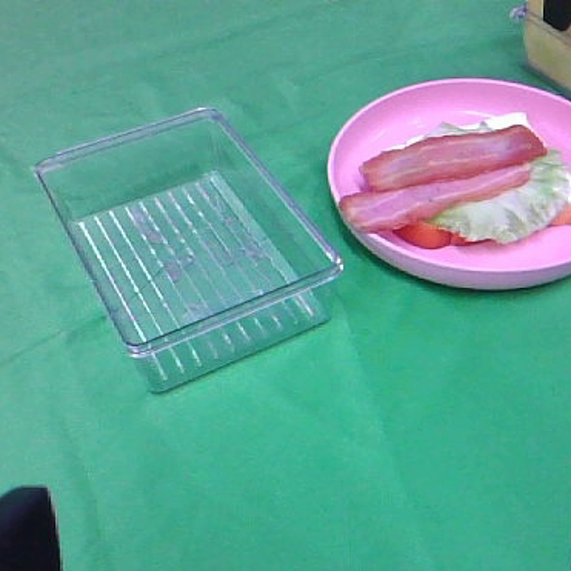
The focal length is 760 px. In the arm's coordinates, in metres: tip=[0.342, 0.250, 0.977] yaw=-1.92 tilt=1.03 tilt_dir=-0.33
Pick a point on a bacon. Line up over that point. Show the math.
Bacon: pixel (460, 154)
Where the gripper would land: below the picture
Gap right in the picture ≈ 0.100 m
Gap up in the picture ≈ 0.375 m
Picture right, in the arm's axes = (cos(yaw), sin(yaw)) = (cos(-1.92), sin(-1.92)) = (-0.342, -0.940)
Picture up, in the arm's axes = (-sin(yaw), cos(yaw)) = (0.940, -0.342)
Move = gap right × picture right + gap up × picture up = 0.100 × (-0.342, -0.940) + 0.375 × (0.940, -0.342) = (0.318, -0.222) m
Goal = tip + move = (0.342, 0.250) + (0.318, -0.222) = (0.660, 0.028) m
Distance to move = √(0.318² + (-0.222)²) = 0.388 m
Lined up before the move (within 0.02 m)? 0.388 ≥ 0.02, so no
